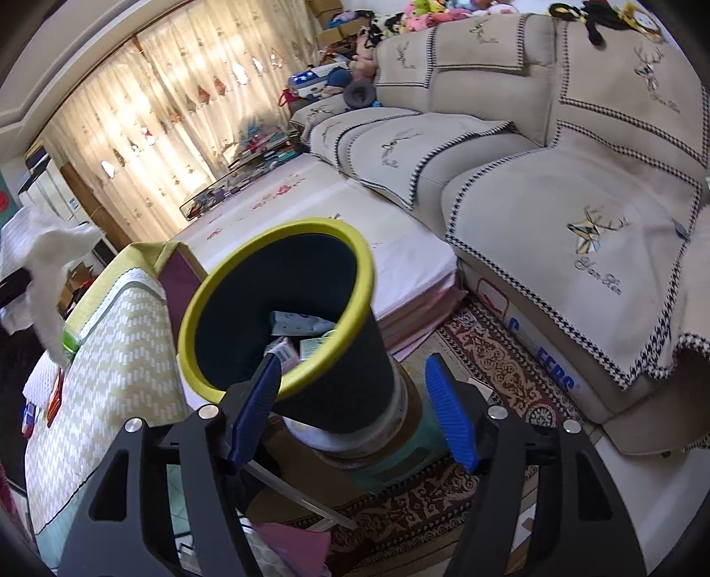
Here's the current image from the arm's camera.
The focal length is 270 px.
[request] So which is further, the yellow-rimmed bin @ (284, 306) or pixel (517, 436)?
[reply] As for the yellow-rimmed bin @ (284, 306) and pixel (517, 436), the farther away is the yellow-rimmed bin @ (284, 306).
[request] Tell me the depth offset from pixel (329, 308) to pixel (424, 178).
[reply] Measured from the camera, pixel (424, 178) sits behind pixel (329, 308) by 15.3 inches.
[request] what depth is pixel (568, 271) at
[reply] From the lens, pixel (568, 271) is about 15.8 inches away.
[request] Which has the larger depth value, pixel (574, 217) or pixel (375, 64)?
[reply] Of pixel (574, 217) and pixel (375, 64), the camera is farther from pixel (375, 64).
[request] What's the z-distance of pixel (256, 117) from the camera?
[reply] Measured from the camera, pixel (256, 117) is 87.6 inches away.
